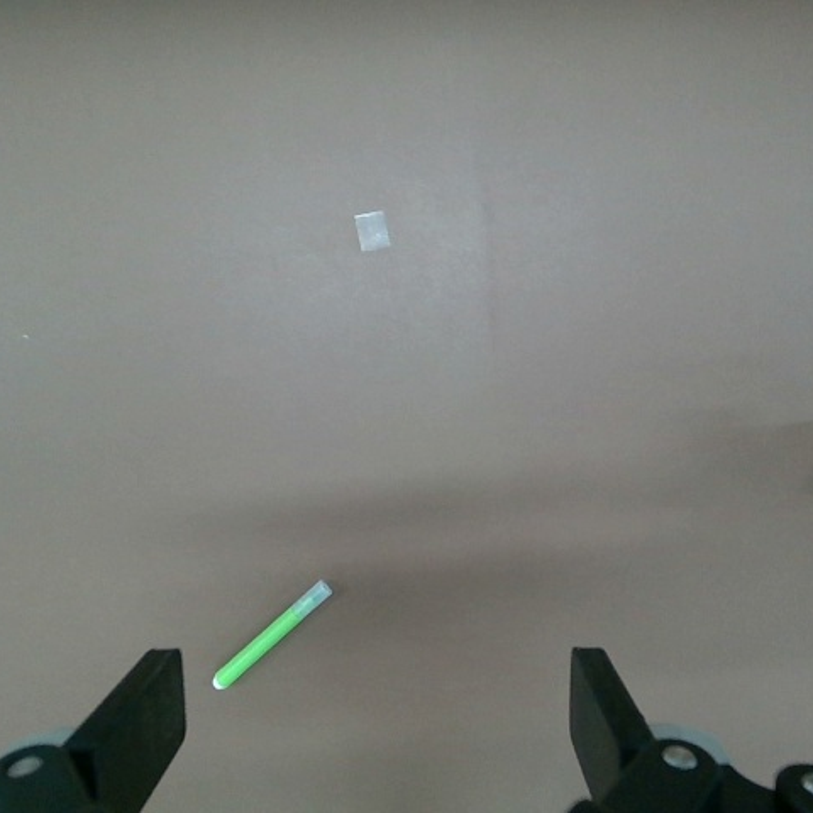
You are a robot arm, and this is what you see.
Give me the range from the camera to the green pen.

22.3 inches

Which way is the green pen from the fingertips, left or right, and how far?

left: 4.0 inches

